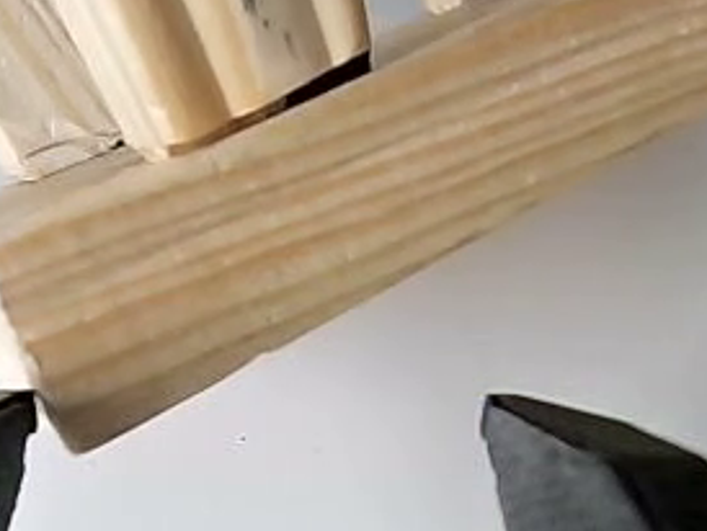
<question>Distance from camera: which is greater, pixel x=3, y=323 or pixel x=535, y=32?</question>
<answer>pixel x=535, y=32</answer>
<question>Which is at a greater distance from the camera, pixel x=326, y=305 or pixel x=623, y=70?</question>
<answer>pixel x=623, y=70</answer>
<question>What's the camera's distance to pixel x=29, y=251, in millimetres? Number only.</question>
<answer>93</answer>
